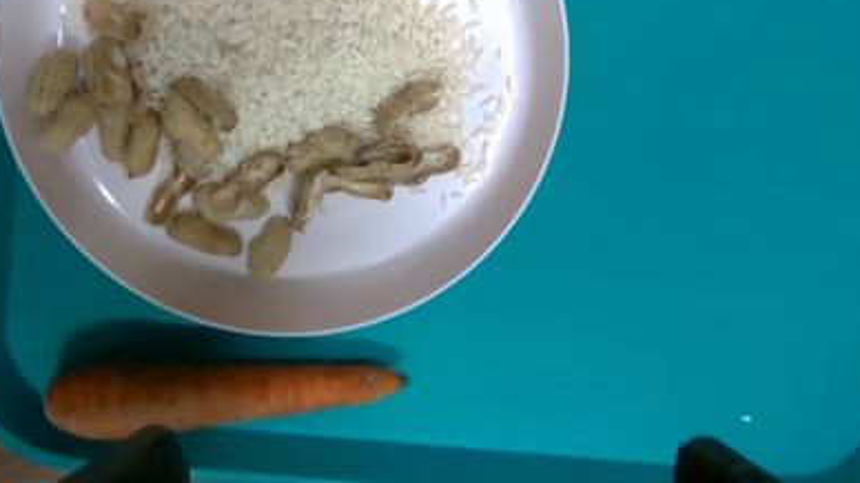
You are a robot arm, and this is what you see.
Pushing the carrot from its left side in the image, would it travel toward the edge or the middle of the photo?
The middle.
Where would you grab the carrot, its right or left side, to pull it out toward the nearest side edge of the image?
Left.
